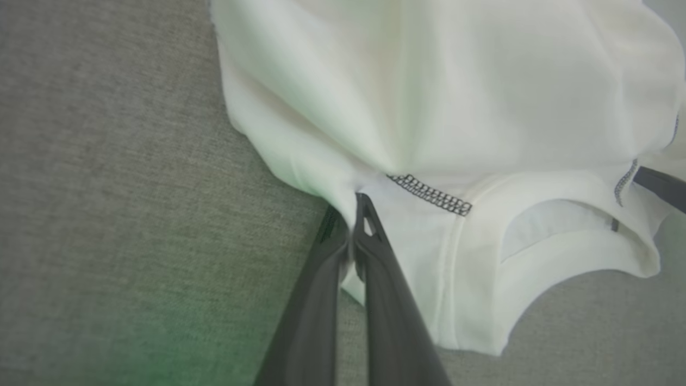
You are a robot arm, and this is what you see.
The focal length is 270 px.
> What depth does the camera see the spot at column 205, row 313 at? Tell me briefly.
Roughly 0.084 m.
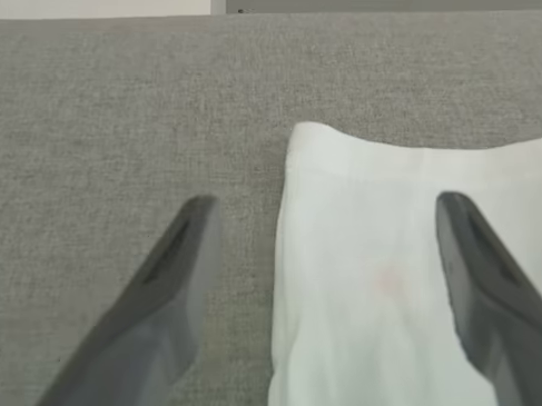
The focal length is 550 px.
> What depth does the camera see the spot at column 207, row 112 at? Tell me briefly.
Roughly 0.185 m.
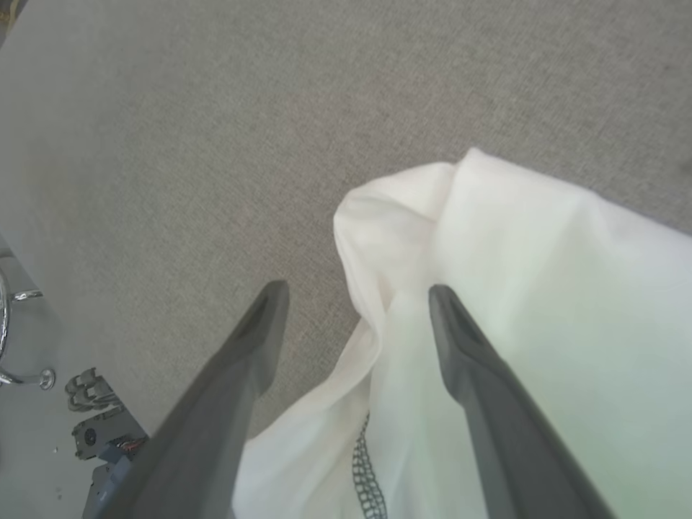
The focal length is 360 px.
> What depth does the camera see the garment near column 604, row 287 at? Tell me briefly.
Roughly 0.129 m.
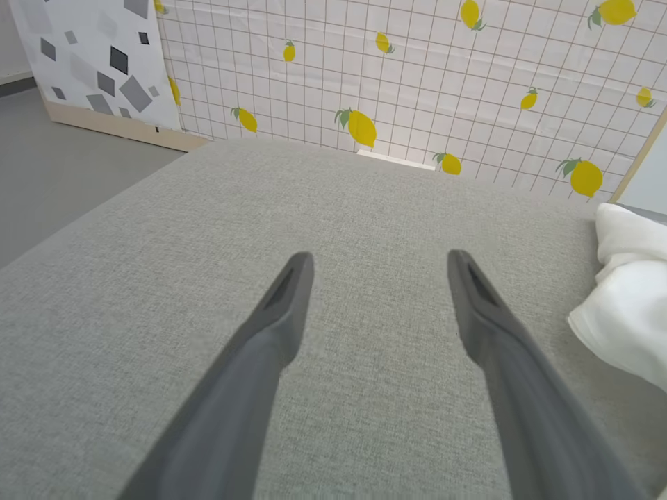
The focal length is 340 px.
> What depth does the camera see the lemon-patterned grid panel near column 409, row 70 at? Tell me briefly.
Roughly 0.759 m.
